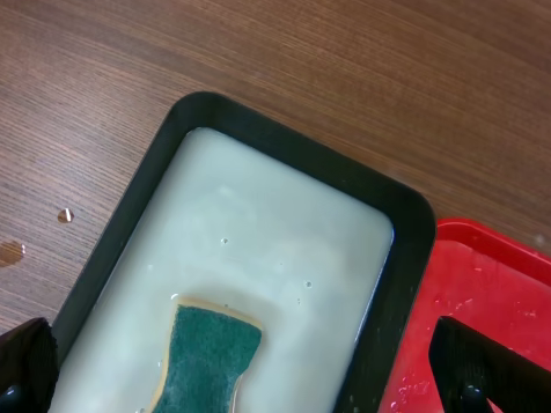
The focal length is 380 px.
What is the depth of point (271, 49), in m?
0.30
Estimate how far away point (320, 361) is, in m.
0.25
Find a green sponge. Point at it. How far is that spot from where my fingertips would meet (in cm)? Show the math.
Where the fingertips would meet: pixel (240, 338), depth ≈ 9.5 cm
Green sponge: pixel (215, 336), depth ≈ 24.6 cm
Forward = object depth - fingertip depth = 24.6 - 9.5 = 15.1 cm
Right of the fingertips ≈ -1.7 cm
Down from the fingertips ≈ 5.2 cm
Distance = √(forward² + right² + down²) = √(15.1² + (-1.7)² + 5.2²) = 16.1 cm
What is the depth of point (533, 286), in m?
0.28
